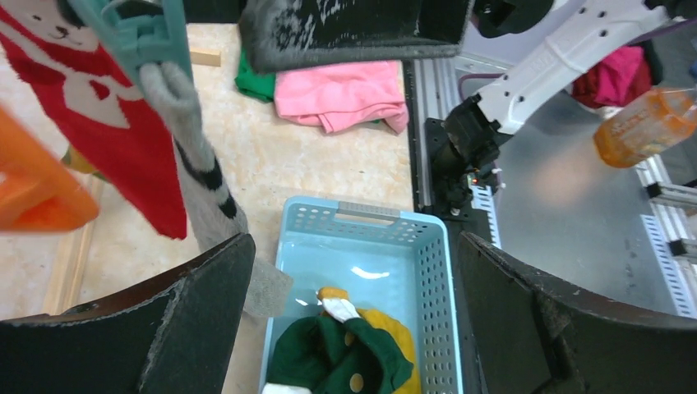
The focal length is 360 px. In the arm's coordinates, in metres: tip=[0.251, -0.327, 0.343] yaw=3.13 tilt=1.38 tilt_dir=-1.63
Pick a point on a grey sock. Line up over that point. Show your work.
Grey sock: at (216, 213)
Spot straight below the gripper: (301, 329)
Gap right in the picture ≈ -0.054 m
Gap up in the picture ≈ 0.000 m
Picture right, in the arm's axes = (cos(yaw), sin(yaw)) = (cos(3.13), sin(3.13)) = (-1.000, 0.012)
Picture up, in the arm's axes = (-sin(yaw), cos(yaw)) = (-0.012, -1.000)
Move = gap right × picture right + gap up × picture up = -0.054 × (-1.000, 0.012) + 0.000 × (-0.012, -1.000) = (0.054, -0.001) m
Target = tip + move = (0.251, -0.327) + (0.054, -0.001) = (0.305, -0.328) m
Distance to move = √(0.054² + (-0.001)²) = 0.054 m
Lined up to begin with (within 0.02 m)? 0.054 ≥ 0.02, so no
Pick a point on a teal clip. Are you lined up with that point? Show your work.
Teal clip: at (144, 38)
Spot straight below the gripper: (301, 329)
Gap right in the picture ≈ -0.066 m
Gap up in the picture ≈ 0.015 m
Picture right, in the arm's axes = (cos(yaw), sin(yaw)) = (cos(3.13), sin(3.13)) = (-1.000, 0.012)
Picture up, in the arm's axes = (-sin(yaw), cos(yaw)) = (-0.012, -1.000)
Move = gap right × picture right + gap up × picture up = -0.066 × (-1.000, 0.012) + 0.015 × (-0.012, -1.000) = (0.066, -0.016) m
Target = tip + move = (0.251, -0.327) + (0.066, -0.016) = (0.317, -0.343) m
Distance to move = √(0.066² + (-0.016)²) = 0.068 m
Lined up (within 0.02 m)? 0.068 ≥ 0.02, so no
